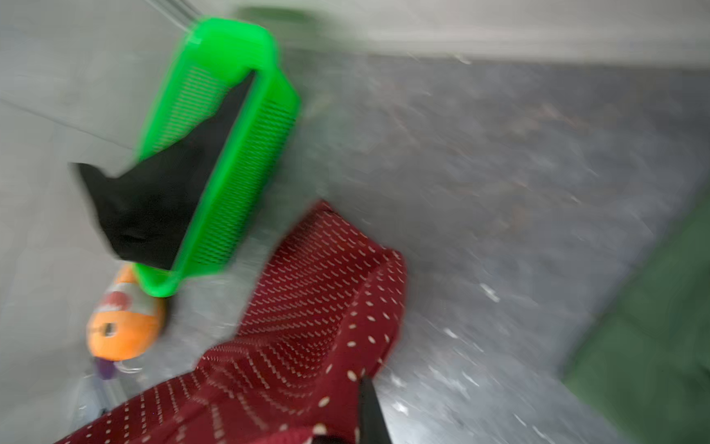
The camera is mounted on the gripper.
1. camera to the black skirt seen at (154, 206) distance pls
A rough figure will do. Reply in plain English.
19 in or so.
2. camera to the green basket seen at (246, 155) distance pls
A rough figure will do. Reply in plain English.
15 in or so.
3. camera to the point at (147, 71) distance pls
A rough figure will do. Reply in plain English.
23 in or so.
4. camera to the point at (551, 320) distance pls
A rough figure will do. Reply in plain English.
9 in or so.
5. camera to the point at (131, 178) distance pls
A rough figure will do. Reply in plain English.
19 in or so.
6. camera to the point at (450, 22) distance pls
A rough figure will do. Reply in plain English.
12 in or so.
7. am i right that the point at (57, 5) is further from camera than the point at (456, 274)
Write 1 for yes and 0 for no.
1
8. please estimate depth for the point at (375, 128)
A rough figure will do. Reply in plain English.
14 in.
